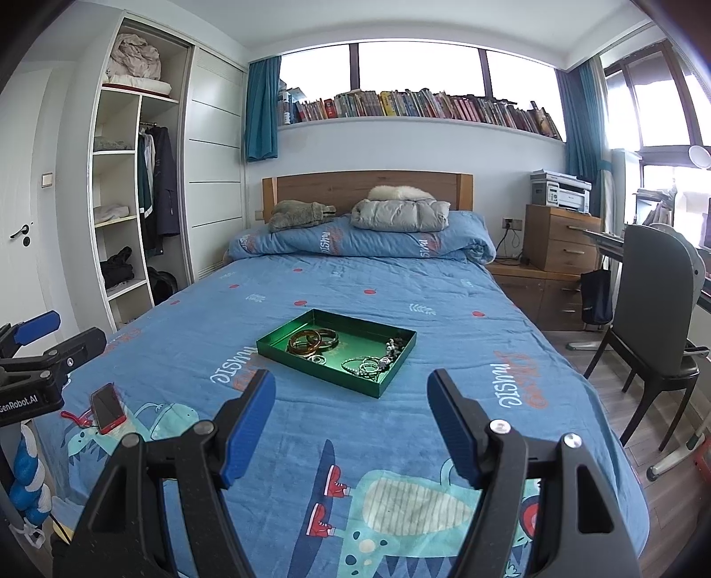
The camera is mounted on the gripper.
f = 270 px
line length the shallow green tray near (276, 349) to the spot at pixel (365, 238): 1.0 m
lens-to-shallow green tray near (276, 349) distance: 0.6 m
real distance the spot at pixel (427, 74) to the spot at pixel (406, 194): 1.2 m
